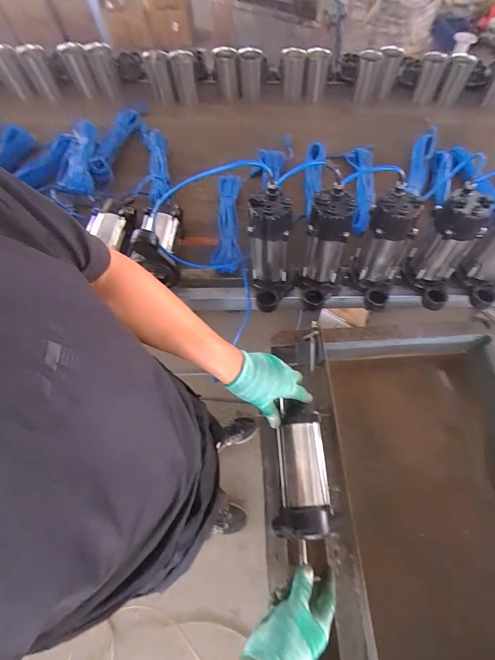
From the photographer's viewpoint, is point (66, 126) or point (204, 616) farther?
point (66, 126)

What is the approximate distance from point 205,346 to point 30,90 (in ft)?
4.482

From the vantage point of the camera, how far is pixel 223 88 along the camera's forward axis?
3.572ft

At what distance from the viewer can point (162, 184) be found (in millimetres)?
902

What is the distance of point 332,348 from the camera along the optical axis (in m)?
0.717

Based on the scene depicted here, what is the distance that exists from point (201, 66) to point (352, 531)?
1.423 meters

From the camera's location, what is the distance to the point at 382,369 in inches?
32.48

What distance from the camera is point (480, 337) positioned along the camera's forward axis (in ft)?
2.232

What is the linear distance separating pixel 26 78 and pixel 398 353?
1557 mm

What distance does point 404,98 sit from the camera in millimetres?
1161

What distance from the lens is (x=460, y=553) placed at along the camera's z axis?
60.6cm

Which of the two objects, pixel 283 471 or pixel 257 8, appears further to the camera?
pixel 257 8

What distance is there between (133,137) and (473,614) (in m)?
1.519

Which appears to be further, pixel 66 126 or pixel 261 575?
pixel 66 126

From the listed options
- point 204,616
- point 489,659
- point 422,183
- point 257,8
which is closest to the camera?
point 489,659

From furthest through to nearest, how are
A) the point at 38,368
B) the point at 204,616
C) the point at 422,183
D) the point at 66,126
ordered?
1. the point at 66,126
2. the point at 204,616
3. the point at 422,183
4. the point at 38,368

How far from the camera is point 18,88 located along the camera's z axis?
122.5 centimetres

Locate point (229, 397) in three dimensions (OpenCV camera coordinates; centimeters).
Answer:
(-6.9, 32.7, 142.6)

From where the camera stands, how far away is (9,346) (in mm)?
207

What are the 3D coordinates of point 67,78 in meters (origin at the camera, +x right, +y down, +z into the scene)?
(-0.658, -0.937, 1.242)

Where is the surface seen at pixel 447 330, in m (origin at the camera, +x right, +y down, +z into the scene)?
(0.516, 0.004, 0.710)

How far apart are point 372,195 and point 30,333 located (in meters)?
0.935

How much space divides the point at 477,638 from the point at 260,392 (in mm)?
644
